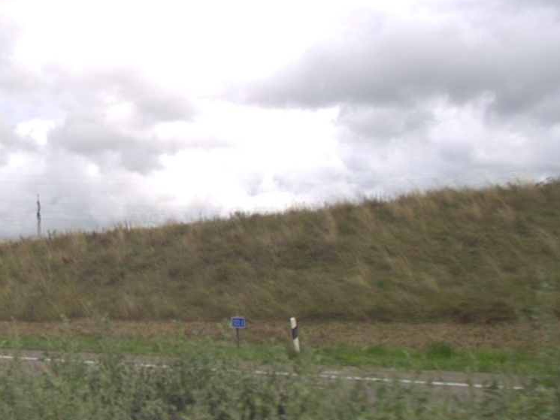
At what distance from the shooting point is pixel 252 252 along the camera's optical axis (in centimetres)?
2888

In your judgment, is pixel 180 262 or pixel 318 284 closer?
pixel 318 284

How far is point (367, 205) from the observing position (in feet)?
97.6

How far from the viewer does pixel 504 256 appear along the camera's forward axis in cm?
2408

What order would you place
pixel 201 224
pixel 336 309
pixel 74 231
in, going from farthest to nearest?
pixel 74 231, pixel 201 224, pixel 336 309

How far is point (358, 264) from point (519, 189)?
5.68 meters

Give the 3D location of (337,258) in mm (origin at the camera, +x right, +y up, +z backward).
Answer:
(1892, -1657, -26996)

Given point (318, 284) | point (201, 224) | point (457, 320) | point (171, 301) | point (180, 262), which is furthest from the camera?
point (201, 224)

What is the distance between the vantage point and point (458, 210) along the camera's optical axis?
2755cm

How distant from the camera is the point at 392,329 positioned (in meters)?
22.8

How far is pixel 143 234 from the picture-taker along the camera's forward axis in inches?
1350

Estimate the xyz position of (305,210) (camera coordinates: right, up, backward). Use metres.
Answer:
(0.89, -0.06, -30.93)

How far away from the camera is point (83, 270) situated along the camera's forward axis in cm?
3230

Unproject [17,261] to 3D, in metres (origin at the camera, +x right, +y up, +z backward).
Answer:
(-12.98, -2.40, -35.93)

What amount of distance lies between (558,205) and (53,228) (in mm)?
22575

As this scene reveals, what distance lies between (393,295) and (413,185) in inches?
257

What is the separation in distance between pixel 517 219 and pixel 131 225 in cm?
1673

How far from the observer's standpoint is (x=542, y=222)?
82.6 ft

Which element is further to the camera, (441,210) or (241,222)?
(241,222)

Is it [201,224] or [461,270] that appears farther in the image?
[201,224]

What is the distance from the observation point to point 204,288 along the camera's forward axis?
91.5 feet

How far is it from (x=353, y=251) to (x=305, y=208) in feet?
15.3

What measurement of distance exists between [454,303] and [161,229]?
609 inches
